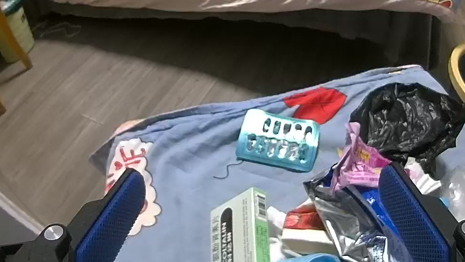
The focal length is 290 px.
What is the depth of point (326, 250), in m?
0.226
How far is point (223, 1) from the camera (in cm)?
72.5
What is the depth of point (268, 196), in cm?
32.1
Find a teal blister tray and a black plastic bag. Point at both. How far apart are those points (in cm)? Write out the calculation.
Teal blister tray: pixel (269, 139), depth ~ 36.3 cm
Black plastic bag: pixel (404, 119), depth ~ 32.9 cm
Offset across the image ~ 16.8 cm
Depth offset = 36.3 - 32.9 = 3.4 cm
Distance = sqrt(offset across the image**2 + depth offset**2) = sqrt(16.8**2 + 3.4**2) = 17.1 cm
